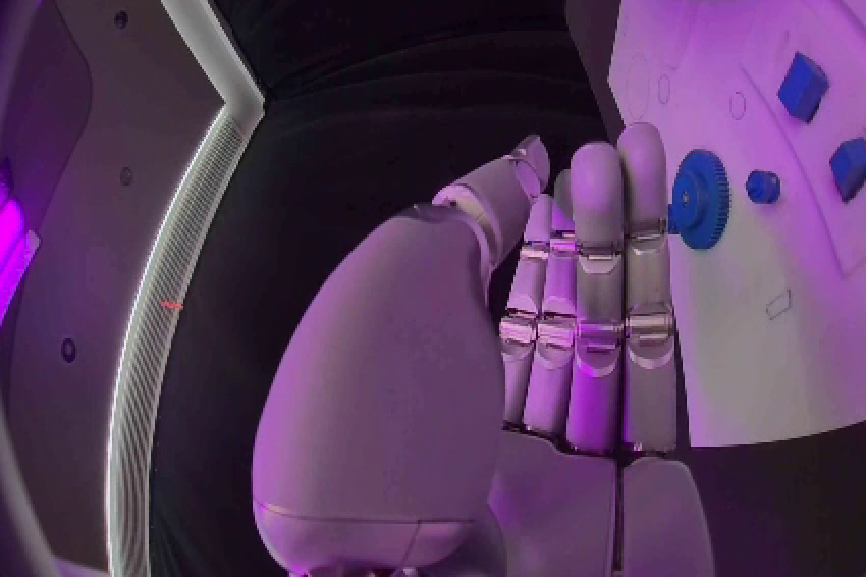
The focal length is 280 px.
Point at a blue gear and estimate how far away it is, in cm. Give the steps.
Pixel: (699, 194)
Opposite edges: (699, 149), (699, 247)
Apparent span = 247 − 149 = 98 px
Actual span ≈ 5.8 cm
Depth = focal length × actual span / apparent span = 280 × 5.8 / 98 = 16.6 cm
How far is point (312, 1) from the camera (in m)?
0.852
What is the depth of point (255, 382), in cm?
73.2
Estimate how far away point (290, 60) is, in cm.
109.2
